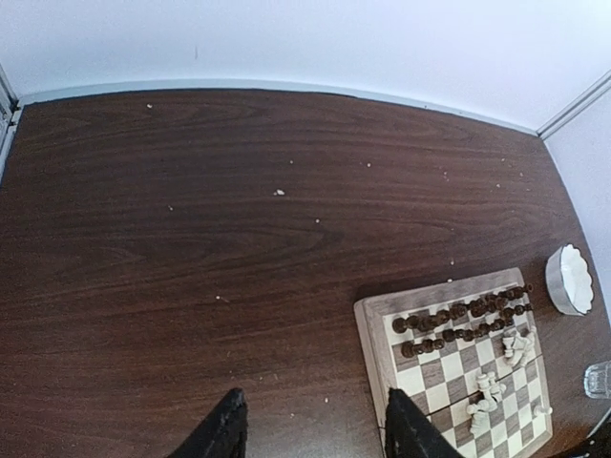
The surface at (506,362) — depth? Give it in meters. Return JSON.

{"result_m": 0.359}

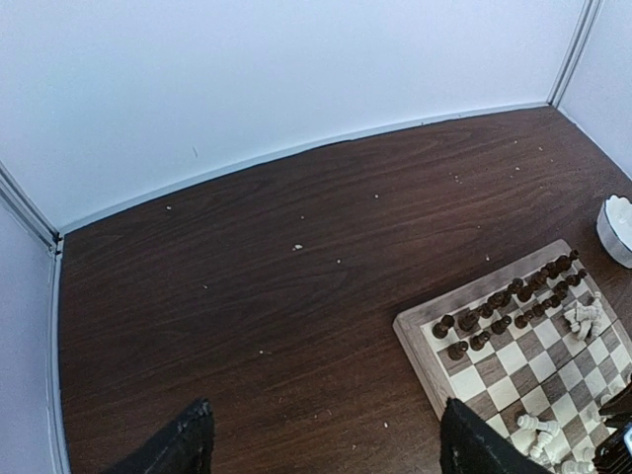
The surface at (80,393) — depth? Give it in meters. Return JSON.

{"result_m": 0.306}

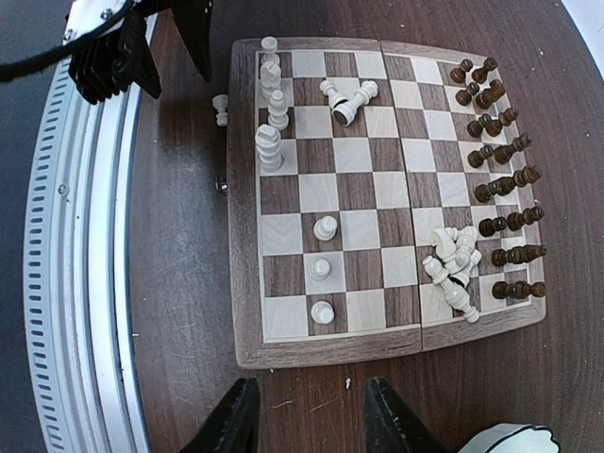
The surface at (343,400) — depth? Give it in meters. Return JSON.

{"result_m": 0.240}

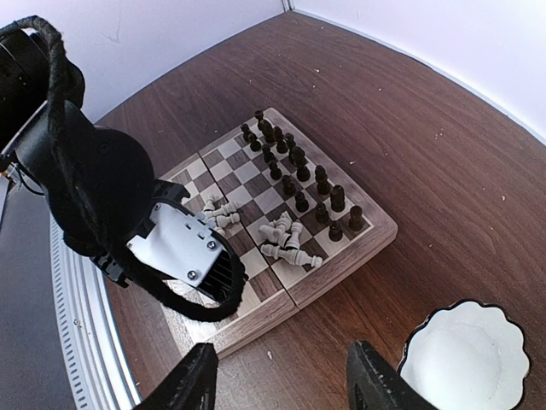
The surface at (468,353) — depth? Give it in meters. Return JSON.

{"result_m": 0.224}

